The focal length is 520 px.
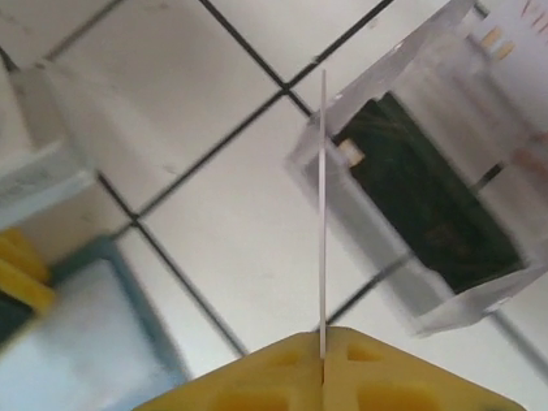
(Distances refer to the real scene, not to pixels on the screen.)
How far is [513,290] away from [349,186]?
8.0cm

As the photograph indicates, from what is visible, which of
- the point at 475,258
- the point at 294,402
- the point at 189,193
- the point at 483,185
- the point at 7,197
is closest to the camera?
the point at 294,402

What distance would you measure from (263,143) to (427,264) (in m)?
0.100

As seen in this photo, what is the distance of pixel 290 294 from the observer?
24.8 cm

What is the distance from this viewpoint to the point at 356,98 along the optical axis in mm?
211

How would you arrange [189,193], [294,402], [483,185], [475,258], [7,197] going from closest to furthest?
1. [294,402]
2. [7,197]
3. [475,258]
4. [483,185]
5. [189,193]

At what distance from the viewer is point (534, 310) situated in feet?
0.760

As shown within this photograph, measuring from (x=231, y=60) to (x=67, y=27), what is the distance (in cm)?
9.3

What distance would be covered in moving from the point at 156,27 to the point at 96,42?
3.3 centimetres

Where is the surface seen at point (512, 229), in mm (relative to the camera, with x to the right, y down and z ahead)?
(111, 11, 234)

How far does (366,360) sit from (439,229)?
136 mm

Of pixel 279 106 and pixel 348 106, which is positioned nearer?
pixel 348 106

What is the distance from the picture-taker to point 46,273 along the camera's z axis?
25.7cm

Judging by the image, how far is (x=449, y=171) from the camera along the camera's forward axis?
192mm

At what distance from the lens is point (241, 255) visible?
0.829 feet

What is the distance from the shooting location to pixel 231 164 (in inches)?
10.15

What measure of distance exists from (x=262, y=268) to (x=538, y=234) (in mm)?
131

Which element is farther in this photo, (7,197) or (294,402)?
(7,197)

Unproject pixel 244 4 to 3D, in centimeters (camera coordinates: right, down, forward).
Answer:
(-1.6, -10.6, 26.5)

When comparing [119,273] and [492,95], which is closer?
[492,95]

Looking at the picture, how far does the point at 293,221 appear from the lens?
251mm

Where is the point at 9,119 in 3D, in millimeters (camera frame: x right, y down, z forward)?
(-79, -26, 156)

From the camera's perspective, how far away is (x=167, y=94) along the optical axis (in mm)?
266
